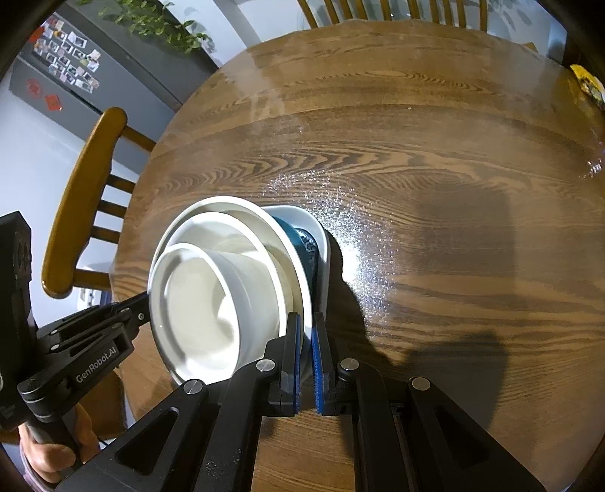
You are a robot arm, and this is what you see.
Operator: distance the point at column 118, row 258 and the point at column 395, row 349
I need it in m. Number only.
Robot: 0.426
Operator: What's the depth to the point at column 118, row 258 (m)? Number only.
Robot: 0.316
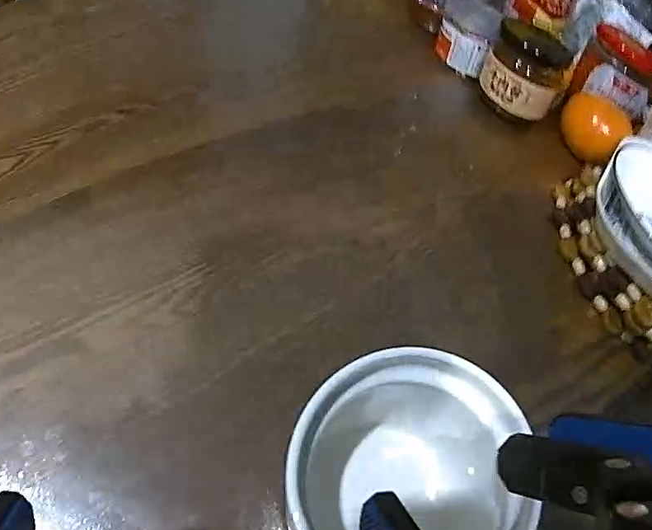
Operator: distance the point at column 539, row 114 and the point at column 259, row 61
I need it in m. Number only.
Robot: 0.210
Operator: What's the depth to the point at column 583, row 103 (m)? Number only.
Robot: 0.340
